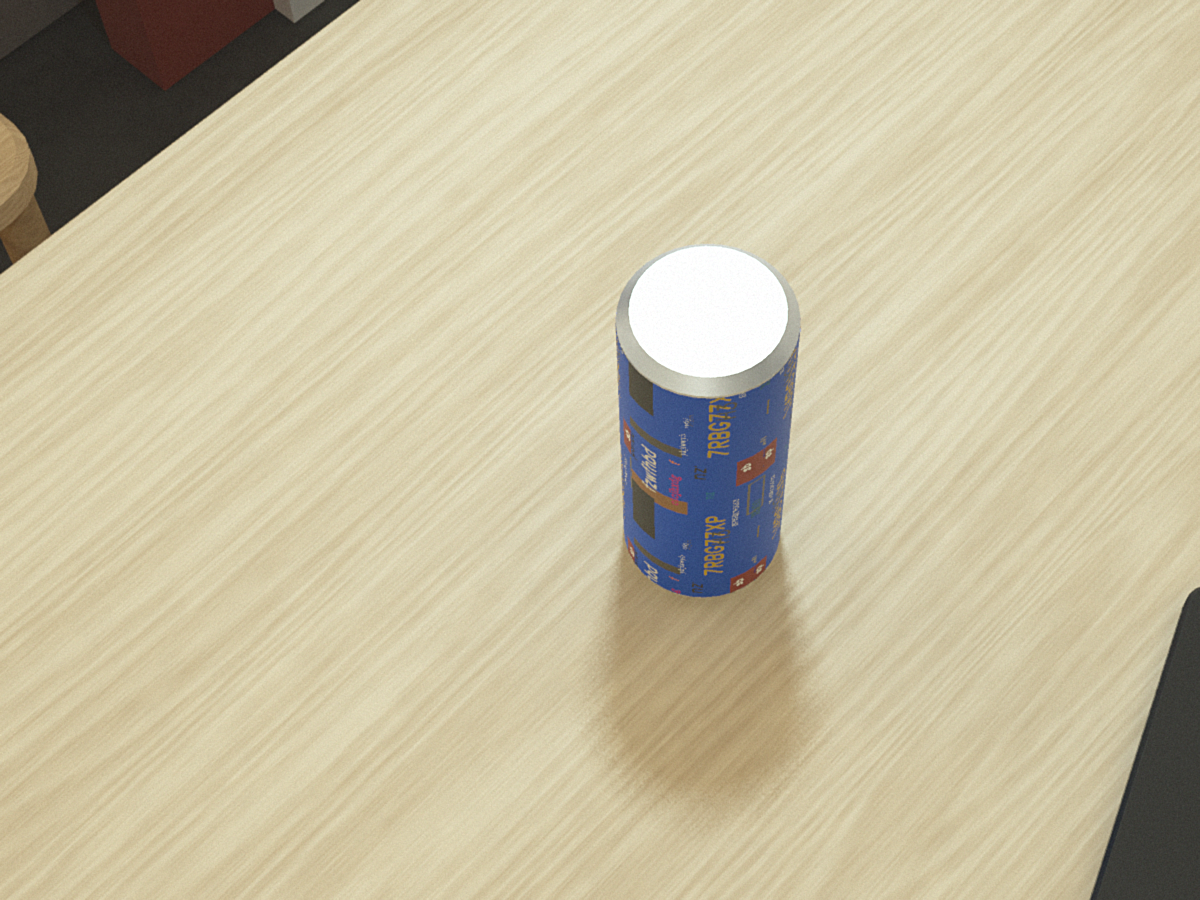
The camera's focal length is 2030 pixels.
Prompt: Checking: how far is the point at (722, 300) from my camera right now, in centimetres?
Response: Somewhere near 58.1 cm.

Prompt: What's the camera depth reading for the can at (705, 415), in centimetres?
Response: The camera is 57.8 cm from the can at (705, 415).

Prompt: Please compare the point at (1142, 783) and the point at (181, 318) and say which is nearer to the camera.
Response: Pretty sure it's the point at (1142, 783).

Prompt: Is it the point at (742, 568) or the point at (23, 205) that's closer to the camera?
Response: The point at (742, 568), it seems.

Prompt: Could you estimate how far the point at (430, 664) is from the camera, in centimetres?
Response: Close to 67.3 cm.

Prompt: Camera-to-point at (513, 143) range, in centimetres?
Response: It's about 78.4 cm away.

